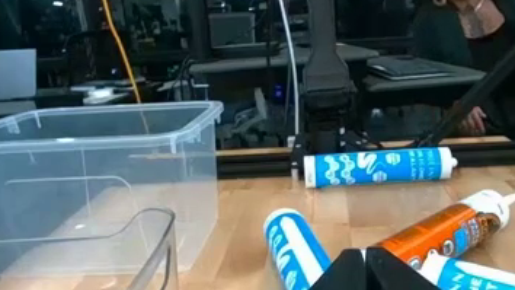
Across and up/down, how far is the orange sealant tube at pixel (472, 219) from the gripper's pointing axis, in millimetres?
The in-plane displacement from the gripper axis to the orange sealant tube at pixel (472, 219) amounts to 145 millimetres to the right and 145 millimetres down.

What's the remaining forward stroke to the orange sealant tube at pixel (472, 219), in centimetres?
Along the tool axis, the orange sealant tube at pixel (472, 219) sits beyond the tool tip by 35.9 centimetres.

